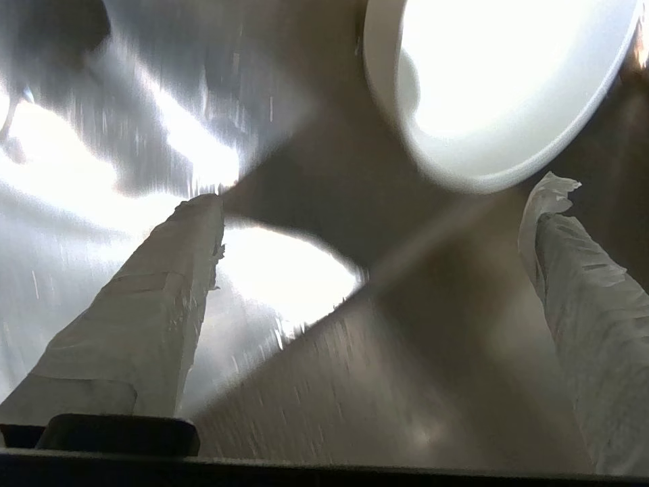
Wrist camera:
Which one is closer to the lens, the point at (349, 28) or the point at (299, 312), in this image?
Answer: the point at (349, 28)
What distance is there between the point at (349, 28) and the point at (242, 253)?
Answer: 114 millimetres
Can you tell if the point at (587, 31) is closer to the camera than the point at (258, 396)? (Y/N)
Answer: Y
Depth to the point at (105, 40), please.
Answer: 155 millimetres
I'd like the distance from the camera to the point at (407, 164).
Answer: 233 millimetres
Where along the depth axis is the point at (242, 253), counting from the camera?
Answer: 218 millimetres
